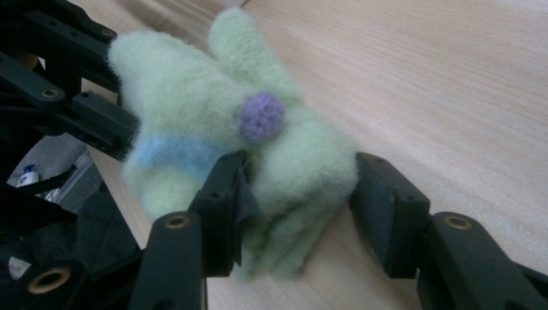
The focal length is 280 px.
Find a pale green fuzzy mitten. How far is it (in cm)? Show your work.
Position in the image: (216, 103)
Edges: (144, 207), (293, 83)
Span in the image = √((293 - 144)² + (207 - 83)²) = 194 px
True span ≈ 8.0 cm
Distance = focal length × true span / span in the image = 280 × 8.0 / 194 = 11.5 cm
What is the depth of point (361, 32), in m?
0.139
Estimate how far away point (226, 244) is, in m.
0.071
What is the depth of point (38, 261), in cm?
28.1
